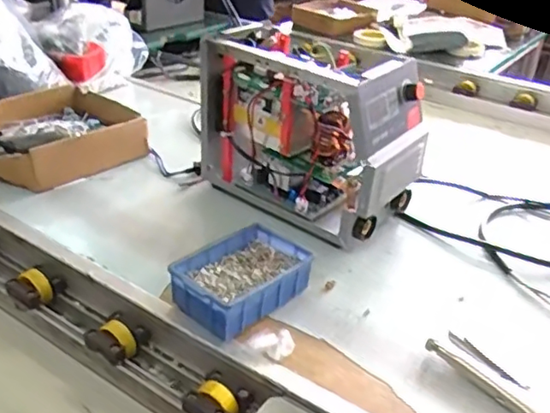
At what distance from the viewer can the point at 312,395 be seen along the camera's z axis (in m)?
0.562

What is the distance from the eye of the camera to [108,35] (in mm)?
1169

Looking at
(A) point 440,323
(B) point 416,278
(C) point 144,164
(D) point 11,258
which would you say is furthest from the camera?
(C) point 144,164

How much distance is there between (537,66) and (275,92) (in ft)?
5.203

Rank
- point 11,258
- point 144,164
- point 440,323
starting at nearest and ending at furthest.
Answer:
point 440,323 → point 11,258 → point 144,164

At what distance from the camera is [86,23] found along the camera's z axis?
111.8 centimetres

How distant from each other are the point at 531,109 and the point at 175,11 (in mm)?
980

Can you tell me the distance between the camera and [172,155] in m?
1.503

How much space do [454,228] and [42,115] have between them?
2.404 ft

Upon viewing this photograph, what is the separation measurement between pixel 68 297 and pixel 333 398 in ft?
1.208

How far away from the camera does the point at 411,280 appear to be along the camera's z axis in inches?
28.36

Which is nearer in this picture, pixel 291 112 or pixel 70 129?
pixel 291 112

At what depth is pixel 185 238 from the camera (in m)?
0.824

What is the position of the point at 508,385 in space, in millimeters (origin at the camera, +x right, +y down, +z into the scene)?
(228, 174, 572)

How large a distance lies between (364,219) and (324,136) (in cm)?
12.6

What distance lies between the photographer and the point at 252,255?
2.297 feet

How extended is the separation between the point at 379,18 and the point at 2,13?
1.148 meters

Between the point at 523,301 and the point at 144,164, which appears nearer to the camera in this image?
the point at 523,301

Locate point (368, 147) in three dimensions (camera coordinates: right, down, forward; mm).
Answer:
(109, -69, 683)

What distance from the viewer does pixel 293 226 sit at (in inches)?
32.78

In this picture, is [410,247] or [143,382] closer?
[143,382]

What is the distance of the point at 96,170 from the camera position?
0.922m

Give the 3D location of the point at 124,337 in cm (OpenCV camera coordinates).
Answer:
(-16.8, 14.6, 64.6)
